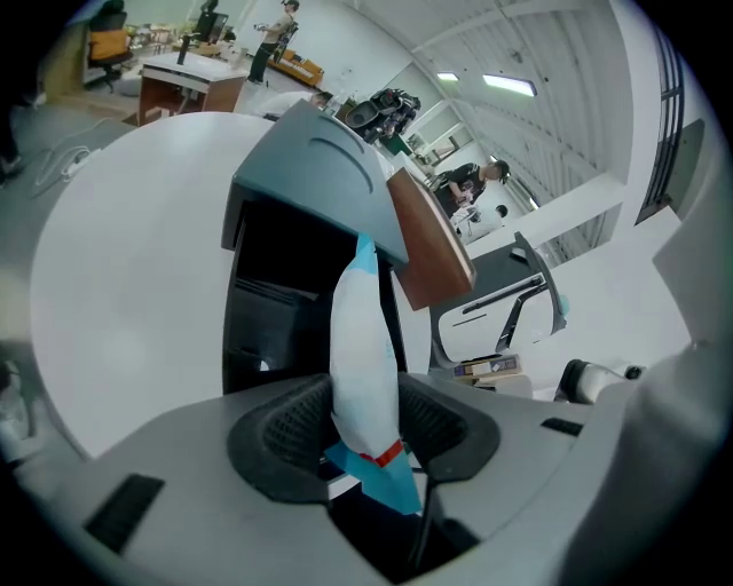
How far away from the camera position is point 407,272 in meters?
0.279

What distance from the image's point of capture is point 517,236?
932 mm

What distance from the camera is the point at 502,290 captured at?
36.05 inches

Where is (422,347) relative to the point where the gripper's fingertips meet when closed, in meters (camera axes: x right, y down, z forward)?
(0.089, 0.038, 0.163)

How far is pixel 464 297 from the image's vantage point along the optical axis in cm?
110.4

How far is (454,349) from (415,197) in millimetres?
1181

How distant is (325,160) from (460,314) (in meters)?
1.215

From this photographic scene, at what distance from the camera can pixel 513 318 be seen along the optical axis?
33.53 inches

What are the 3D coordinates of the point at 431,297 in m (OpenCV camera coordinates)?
(0.104, 0.007, 0.256)

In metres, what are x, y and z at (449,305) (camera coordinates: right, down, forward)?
(0.620, 0.092, 1.177)

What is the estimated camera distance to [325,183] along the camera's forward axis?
12.5 cm

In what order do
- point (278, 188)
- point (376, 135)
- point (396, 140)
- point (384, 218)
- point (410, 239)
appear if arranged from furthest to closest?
point (396, 140), point (376, 135), point (410, 239), point (384, 218), point (278, 188)

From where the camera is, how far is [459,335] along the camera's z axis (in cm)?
108.1

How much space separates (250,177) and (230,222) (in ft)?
0.116

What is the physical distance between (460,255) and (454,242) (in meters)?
0.029

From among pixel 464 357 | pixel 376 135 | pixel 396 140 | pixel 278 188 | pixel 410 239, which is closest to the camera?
pixel 278 188

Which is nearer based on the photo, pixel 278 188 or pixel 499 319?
pixel 278 188

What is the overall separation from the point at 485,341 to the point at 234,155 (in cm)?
135.2

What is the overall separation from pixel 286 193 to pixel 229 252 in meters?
0.070

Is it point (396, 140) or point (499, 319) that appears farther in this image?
point (396, 140)

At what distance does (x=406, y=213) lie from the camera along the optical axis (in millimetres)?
251

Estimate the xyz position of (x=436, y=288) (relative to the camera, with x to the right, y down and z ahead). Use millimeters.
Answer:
(109, -5, 247)

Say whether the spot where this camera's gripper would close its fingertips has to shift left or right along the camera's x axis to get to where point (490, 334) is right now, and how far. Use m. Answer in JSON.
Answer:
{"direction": "right", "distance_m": 0.803}

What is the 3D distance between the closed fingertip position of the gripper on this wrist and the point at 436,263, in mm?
190

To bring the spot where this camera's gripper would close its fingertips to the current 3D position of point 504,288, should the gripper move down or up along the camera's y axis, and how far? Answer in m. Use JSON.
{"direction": "up", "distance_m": 0.074}

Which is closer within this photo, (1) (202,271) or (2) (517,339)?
(1) (202,271)

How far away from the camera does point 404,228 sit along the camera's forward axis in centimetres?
26.0
